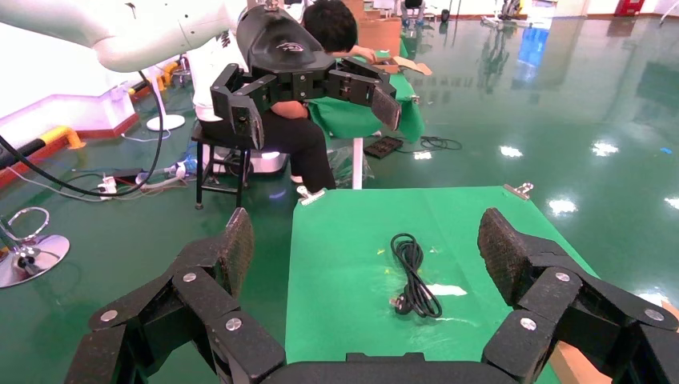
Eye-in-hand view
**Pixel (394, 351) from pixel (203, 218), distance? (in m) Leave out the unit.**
1.57

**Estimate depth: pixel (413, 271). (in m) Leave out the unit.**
0.66

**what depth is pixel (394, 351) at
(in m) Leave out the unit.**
0.55

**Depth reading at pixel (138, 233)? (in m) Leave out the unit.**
1.78

